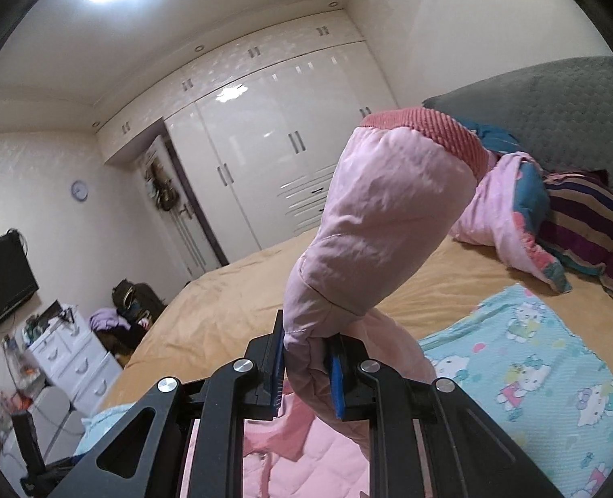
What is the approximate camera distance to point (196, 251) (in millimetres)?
2928

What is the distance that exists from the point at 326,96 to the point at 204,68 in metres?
1.353

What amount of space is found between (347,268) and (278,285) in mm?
968

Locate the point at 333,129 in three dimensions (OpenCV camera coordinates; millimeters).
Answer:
(266, -1196, 2269)

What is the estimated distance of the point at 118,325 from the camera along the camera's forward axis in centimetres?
137.7

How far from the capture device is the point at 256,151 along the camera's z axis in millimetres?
2291

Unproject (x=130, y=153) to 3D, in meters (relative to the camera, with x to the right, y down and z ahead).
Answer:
(-2.236, -1.241, 2.402)

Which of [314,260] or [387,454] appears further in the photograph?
[314,260]

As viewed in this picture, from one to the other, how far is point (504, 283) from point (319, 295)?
62.7 cm

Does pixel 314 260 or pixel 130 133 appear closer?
pixel 314 260

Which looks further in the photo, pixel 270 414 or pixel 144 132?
pixel 144 132

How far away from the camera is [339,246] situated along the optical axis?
87 mm

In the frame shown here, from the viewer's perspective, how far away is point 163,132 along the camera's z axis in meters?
2.353

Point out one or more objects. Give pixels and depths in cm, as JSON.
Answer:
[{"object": "raised sleeve", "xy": [383, 218], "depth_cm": 7.8}]

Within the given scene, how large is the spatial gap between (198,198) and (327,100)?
1.670 m

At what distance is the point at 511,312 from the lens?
380 millimetres

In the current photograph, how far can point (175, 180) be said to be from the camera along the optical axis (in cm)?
248.2

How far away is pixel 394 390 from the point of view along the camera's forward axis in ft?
0.201
